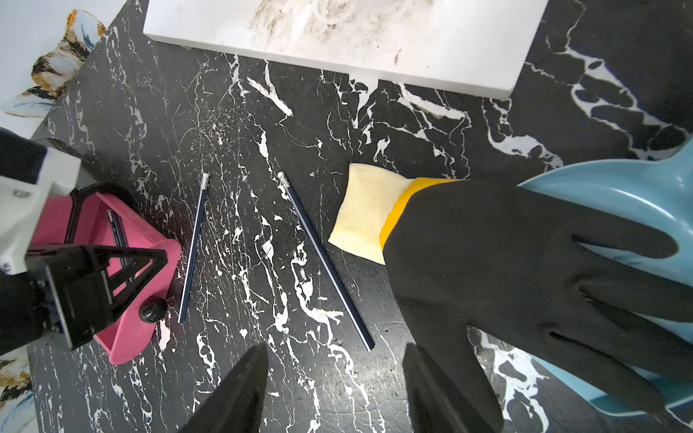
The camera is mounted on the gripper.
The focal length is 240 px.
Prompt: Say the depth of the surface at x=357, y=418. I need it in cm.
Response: about 22.9cm

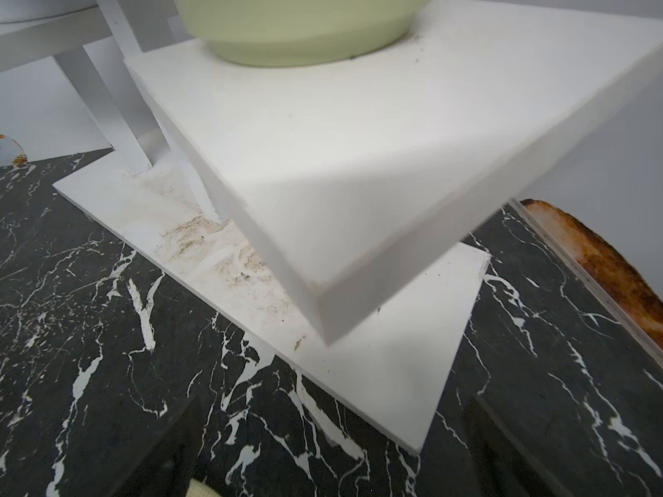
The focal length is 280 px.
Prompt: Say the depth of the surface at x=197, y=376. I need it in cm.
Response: about 19.3cm

